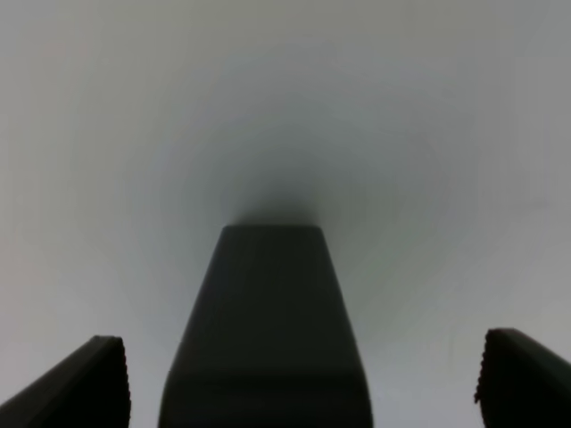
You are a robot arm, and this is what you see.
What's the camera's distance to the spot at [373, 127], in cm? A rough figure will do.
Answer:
Roughly 17 cm.
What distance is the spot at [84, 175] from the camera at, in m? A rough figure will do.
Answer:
Roughly 0.17 m.
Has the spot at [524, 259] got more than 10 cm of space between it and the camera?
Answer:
Yep.
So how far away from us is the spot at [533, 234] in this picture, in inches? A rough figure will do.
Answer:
Roughly 7 in.
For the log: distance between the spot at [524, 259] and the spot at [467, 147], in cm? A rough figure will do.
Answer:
Roughly 4 cm.
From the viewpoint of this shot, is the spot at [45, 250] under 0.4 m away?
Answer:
Yep.
